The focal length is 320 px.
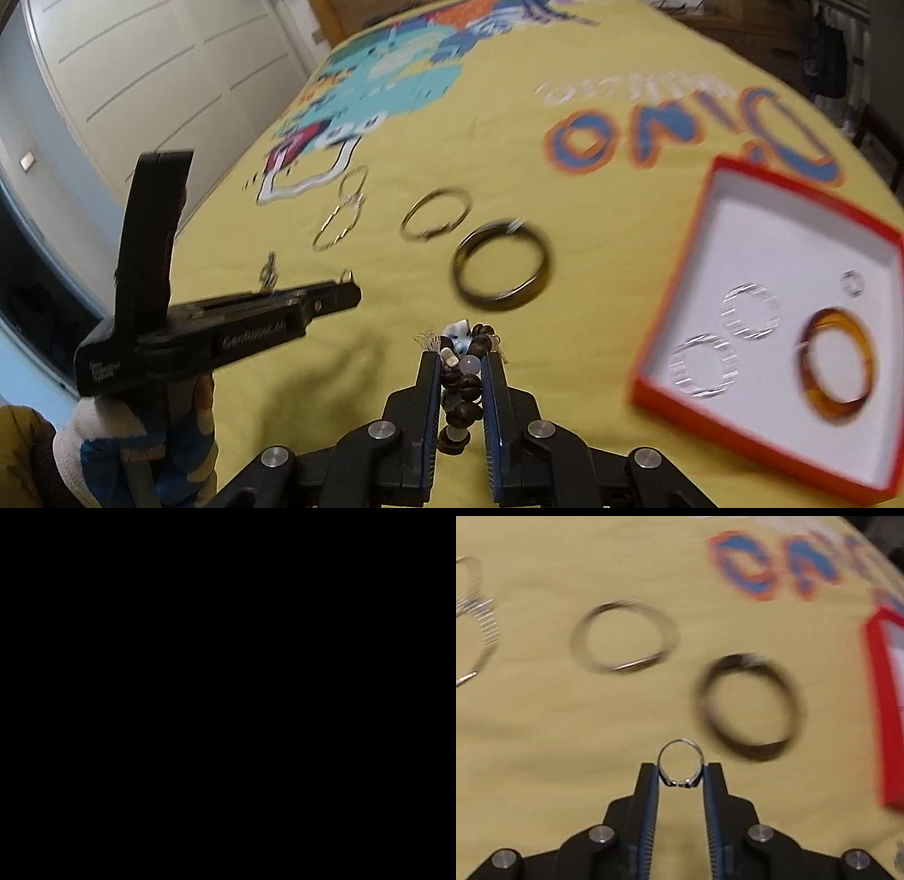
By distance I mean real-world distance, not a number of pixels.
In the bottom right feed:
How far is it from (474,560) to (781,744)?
307 millimetres

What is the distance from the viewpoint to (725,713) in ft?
0.684

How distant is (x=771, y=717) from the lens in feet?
0.708

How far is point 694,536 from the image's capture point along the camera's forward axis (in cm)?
32.3

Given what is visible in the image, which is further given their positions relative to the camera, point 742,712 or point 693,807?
point 742,712

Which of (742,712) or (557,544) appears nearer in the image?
(742,712)

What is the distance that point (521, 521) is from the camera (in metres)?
0.281

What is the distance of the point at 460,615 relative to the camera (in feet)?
0.667

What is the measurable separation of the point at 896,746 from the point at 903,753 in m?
0.012

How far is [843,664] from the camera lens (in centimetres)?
26.9

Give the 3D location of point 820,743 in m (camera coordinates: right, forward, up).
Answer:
(0.101, 0.214, -0.033)

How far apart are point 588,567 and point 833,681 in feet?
0.766

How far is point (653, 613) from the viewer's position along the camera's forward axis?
0.243m

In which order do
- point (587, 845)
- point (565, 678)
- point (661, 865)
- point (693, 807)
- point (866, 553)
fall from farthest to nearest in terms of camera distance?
1. point (866, 553)
2. point (565, 678)
3. point (693, 807)
4. point (661, 865)
5. point (587, 845)

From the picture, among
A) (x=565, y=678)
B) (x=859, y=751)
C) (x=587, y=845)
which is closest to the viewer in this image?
(x=587, y=845)

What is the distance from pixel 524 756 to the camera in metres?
0.166

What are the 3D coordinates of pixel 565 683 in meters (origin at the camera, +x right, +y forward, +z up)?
(-0.072, 0.195, 0.008)

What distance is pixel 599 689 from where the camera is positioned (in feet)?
0.651

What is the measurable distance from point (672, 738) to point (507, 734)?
0.099 metres

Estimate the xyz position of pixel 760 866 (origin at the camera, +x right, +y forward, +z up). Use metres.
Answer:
(0.020, 0.070, -0.042)

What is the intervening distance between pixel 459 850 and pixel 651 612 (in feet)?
0.694

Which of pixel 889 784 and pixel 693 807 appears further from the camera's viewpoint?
pixel 889 784

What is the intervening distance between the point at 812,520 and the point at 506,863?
0.593m
